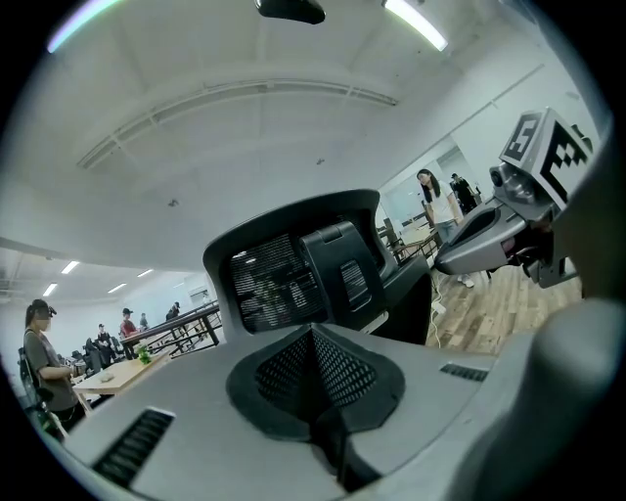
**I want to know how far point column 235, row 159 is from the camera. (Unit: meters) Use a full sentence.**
Relative to the camera, point column 235, row 159 sits at a depth of 2.41 meters.

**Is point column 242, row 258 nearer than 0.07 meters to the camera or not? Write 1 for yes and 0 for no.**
0

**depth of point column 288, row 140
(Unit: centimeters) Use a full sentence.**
Point column 288, row 140 is at a depth of 250 centimeters.

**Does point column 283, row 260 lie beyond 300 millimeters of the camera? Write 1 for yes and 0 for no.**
0

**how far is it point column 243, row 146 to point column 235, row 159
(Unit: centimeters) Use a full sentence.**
The distance of point column 243, row 146 from point column 235, row 159 is about 33 centimeters.

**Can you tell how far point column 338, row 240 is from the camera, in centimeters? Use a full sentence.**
The distance between the lens and point column 338, row 240 is 16 centimeters.

